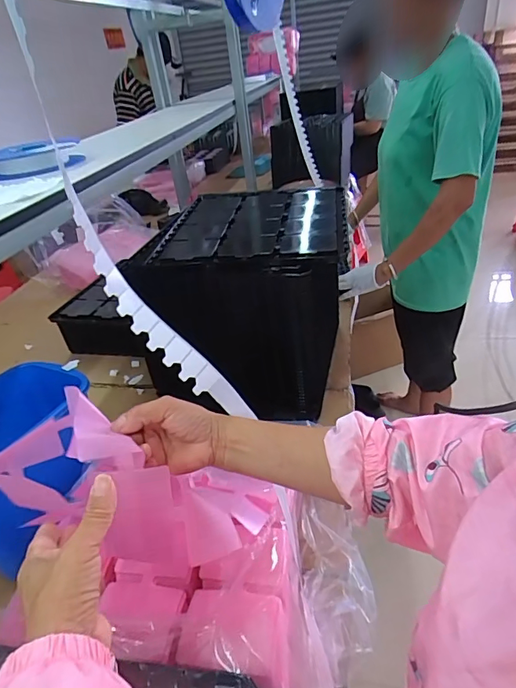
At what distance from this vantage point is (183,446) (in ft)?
1.355

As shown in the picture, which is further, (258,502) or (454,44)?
(454,44)

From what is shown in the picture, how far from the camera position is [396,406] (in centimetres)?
183.8

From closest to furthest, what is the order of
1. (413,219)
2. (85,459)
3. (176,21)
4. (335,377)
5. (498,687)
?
(498,687), (85,459), (335,377), (413,219), (176,21)

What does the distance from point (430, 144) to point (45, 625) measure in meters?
1.194

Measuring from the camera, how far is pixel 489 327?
2.377 metres

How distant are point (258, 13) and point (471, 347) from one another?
194.9 centimetres

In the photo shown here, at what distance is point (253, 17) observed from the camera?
1.096 m

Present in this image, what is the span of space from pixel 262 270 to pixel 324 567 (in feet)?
1.466

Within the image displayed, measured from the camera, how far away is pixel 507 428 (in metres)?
0.302

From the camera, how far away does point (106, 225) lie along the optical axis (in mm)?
1689

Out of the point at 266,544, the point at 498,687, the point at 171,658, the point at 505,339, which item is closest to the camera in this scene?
the point at 498,687

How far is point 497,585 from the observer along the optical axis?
0.746ft

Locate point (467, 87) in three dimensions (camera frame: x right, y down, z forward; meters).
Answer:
(0.470, -0.577, 0.985)

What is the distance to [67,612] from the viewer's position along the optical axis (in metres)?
0.255

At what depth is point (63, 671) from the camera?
0.223 metres

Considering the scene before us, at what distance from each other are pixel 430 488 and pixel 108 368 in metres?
0.900

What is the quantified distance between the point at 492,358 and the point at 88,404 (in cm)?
241.2

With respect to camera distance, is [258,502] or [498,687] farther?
[258,502]

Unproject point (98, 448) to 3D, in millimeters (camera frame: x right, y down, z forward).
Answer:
(-135, 88, 368)

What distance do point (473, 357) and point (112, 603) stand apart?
91.78 inches

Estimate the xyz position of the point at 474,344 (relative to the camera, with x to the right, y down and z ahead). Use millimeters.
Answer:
(1191, 2, 2407)

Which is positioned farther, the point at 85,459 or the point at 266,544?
the point at 266,544
